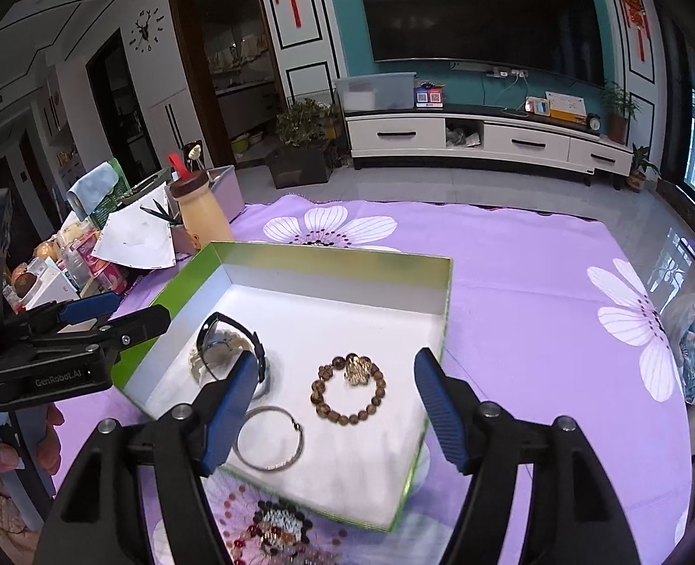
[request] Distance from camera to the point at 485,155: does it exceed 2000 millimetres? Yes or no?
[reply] No.
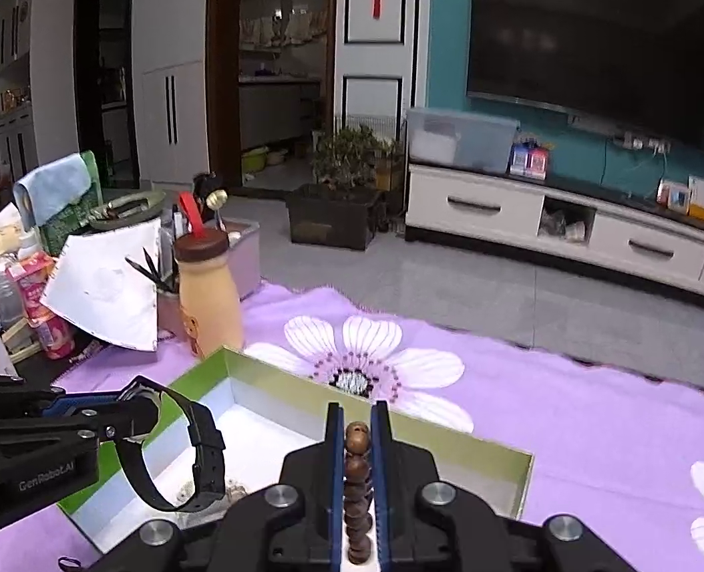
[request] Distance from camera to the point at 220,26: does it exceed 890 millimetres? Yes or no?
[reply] Yes.
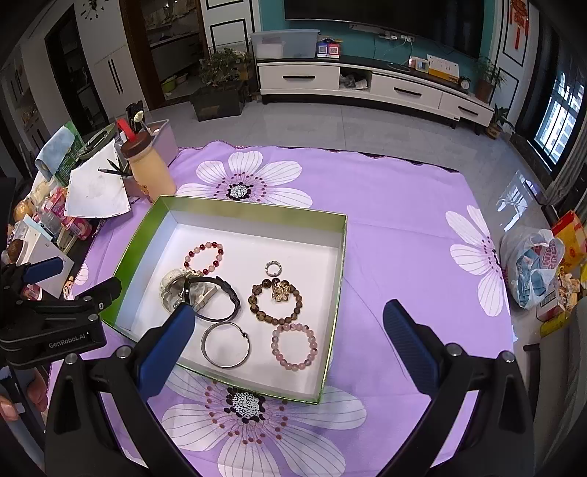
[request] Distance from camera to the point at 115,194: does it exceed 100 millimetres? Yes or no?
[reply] Yes.
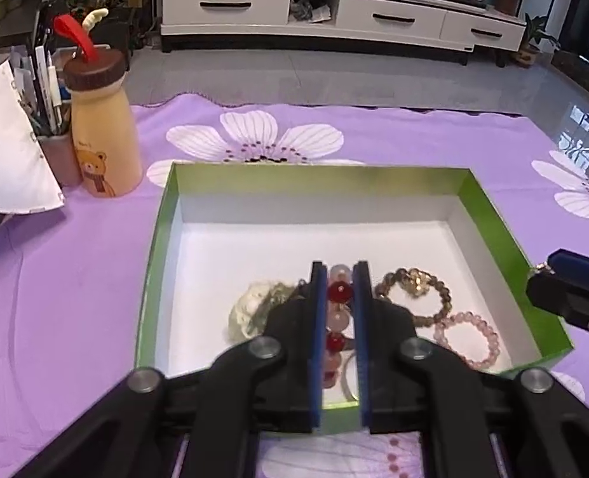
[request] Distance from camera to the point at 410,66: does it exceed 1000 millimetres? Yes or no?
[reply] Yes.
